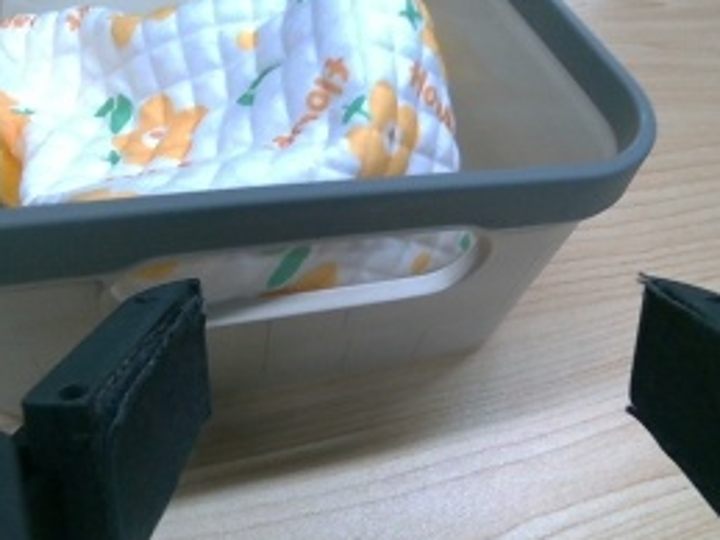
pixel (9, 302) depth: 11.8 centimeters
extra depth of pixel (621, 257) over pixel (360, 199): 13.5 centimeters
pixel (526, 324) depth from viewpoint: 22.2 centimeters
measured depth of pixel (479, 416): 19.4 centimeters
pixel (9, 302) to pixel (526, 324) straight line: 16.7 centimeters
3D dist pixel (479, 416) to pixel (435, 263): 6.0 centimeters
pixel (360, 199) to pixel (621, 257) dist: 17.5 centimeters
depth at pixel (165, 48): 17.4 centimeters
